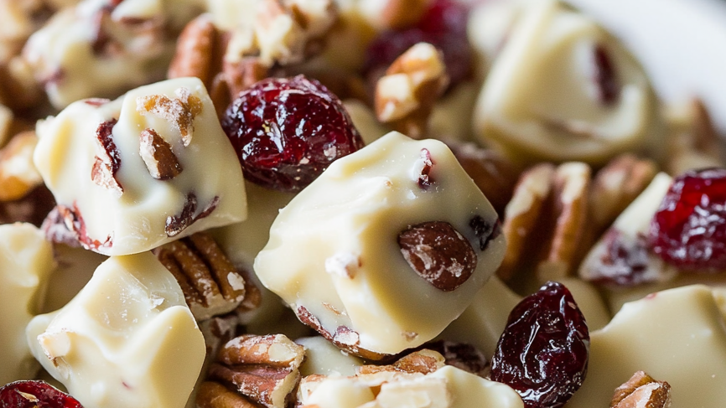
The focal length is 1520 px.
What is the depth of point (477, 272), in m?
0.163
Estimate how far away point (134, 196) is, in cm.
15.9
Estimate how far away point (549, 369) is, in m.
0.159
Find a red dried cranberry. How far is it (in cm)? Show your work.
Location: (288, 131)
Edges: (225, 131), (359, 134)
Span in the image = sqrt((359 - 225)^2 + (134 - 131)^2) = 134 px
True span: about 1.5 cm
Distance from the camera = focal length * true span / span in the image = 1520 * 1.5 / 134 = 17.0 cm
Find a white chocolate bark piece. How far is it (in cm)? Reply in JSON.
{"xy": [692, 407], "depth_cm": 16.3}
